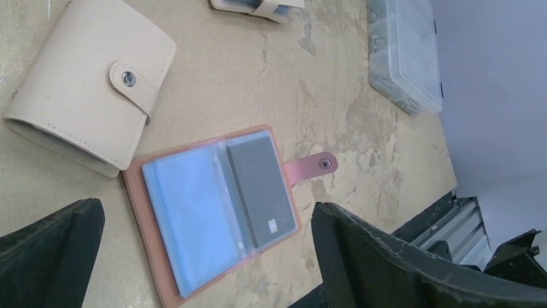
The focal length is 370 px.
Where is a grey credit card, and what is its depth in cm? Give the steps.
Location: (251, 155)
Edge pixels: (248, 141), (276, 240)
Size in the image = √((276 - 248)² + (240 - 141)²) = 103 px
Physical size ≈ 8.8 cm
Depth = focal length × physical size / size in the image = 370 × 8.8 / 103 = 31.6 cm
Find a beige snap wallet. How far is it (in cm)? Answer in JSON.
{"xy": [84, 99], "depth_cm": 21.5}
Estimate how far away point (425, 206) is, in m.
0.551
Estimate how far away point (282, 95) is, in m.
0.383
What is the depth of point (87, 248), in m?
0.133
